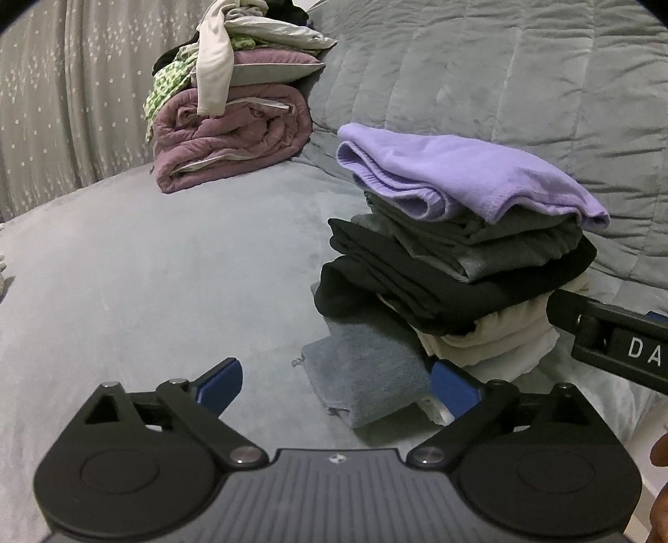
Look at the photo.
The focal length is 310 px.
Input: distance camera the grey bed at pixel 175,275
Output: About 18.2 inches.
Input: The point at 534,81 is how far from the grey bed at pixel 175,275?
Output: 27.7 inches or so.
Input: From this vantage point, how far off is the point at 301,345?
Output: 13.6 inches or so.
Input: How far from the camera would you say the point at 180,245 is?
Output: Maybe 21.2 inches.
